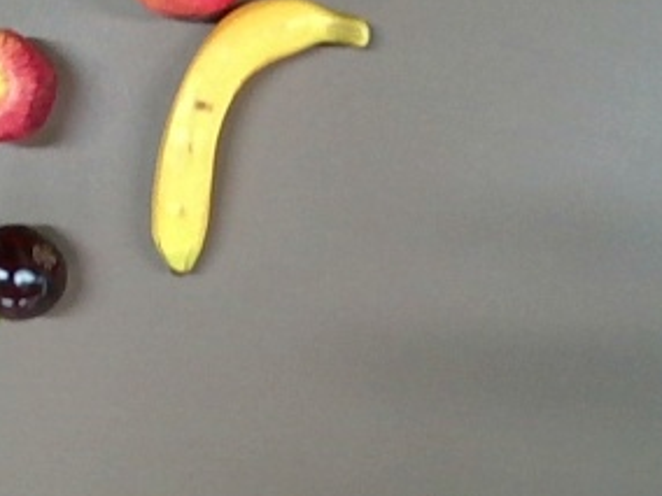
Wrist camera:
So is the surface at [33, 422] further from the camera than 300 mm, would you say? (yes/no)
yes

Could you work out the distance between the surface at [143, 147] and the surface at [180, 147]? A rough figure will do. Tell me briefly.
roughly 50 mm

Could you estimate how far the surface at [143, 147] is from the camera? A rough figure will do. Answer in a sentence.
It's roughly 572 mm from the lens.

